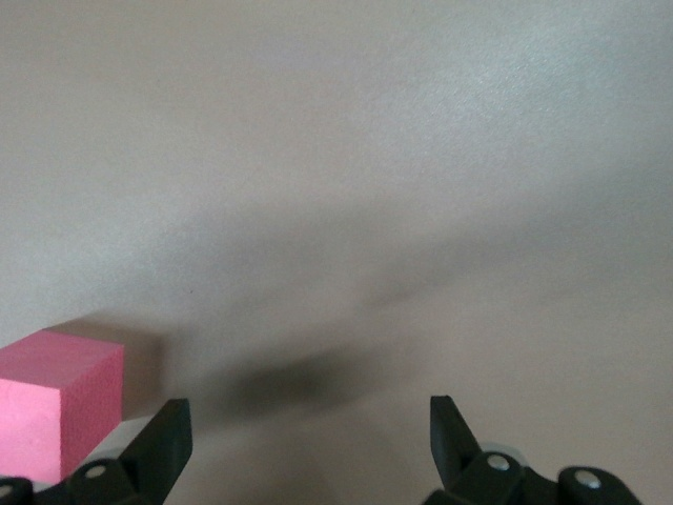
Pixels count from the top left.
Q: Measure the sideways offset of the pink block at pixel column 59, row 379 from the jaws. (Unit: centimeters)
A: left: 14.3 centimeters
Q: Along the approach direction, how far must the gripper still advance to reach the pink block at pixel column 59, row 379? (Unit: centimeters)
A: 5.8 centimeters
